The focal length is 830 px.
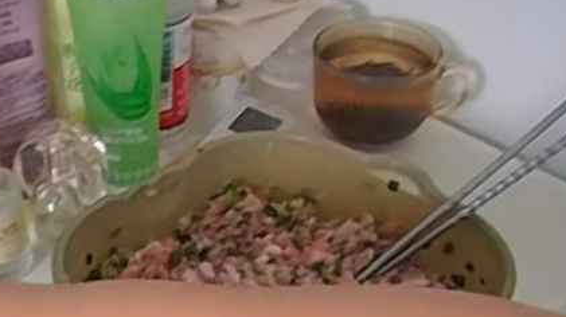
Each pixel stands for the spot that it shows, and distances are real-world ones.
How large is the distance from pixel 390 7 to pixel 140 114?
0.420 meters

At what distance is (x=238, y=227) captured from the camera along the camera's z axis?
53.7cm

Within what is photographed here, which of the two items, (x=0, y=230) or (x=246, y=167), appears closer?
(x=0, y=230)

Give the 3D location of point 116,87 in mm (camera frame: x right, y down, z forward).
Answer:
(-114, -48, 562)

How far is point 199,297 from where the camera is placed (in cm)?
31.1

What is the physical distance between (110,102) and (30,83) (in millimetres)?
55

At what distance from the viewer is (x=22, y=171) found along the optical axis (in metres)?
0.544

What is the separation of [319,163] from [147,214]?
0.399 feet

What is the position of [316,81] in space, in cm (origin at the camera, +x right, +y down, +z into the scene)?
(2.7, -6.2, 68.3)

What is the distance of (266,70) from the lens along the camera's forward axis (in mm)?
720

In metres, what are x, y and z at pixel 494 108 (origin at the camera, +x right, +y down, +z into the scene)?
(0.237, -0.055, 0.955)

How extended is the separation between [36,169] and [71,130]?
0.122 feet

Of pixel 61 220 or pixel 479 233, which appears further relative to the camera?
pixel 61 220

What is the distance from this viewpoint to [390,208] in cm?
54.5

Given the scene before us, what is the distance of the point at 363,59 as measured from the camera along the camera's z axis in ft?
2.356

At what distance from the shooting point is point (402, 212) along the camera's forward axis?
540 millimetres

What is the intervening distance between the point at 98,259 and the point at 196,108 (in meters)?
0.232

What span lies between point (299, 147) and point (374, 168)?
0.053 metres

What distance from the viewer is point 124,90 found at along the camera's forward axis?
56.4cm

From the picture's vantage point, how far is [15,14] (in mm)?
532
